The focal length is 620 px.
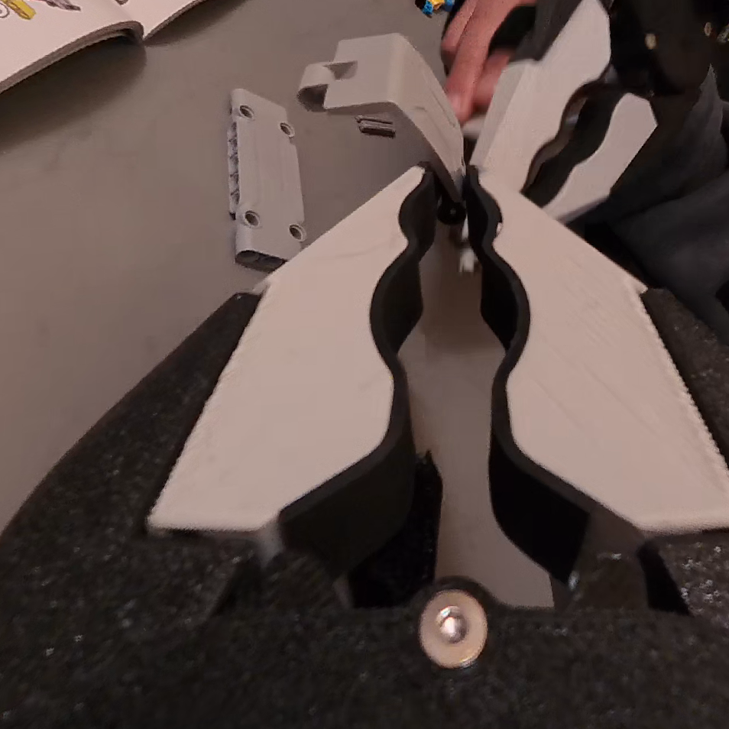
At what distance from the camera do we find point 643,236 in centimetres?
36.5

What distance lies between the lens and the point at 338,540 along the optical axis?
0.076 metres

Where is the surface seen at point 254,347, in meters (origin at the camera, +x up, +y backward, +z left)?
(0.003, -0.090, 0.014)

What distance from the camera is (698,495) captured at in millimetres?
66

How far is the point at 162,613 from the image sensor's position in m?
0.066

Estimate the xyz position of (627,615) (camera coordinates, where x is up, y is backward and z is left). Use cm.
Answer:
(-2.1, -5.5, -2.3)

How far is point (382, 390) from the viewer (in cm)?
8.1

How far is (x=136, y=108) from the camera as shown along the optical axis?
0.196 meters

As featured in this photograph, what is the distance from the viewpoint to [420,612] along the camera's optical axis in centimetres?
6.0

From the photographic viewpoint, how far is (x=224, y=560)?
0.068m

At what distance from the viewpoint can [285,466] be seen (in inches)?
2.96
